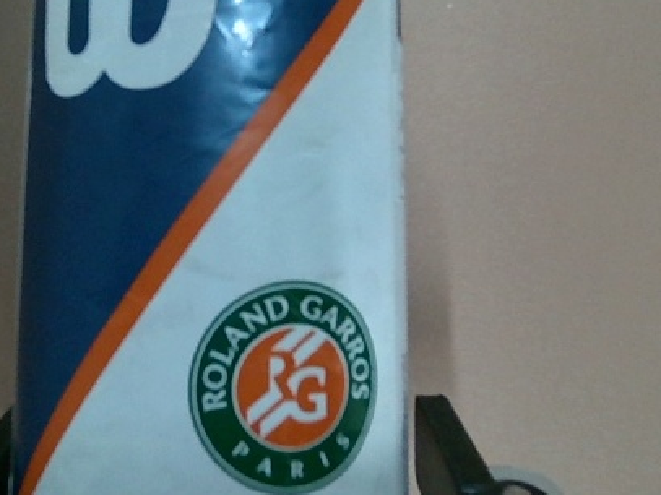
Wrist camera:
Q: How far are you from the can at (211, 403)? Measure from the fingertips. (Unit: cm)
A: 6.9 cm
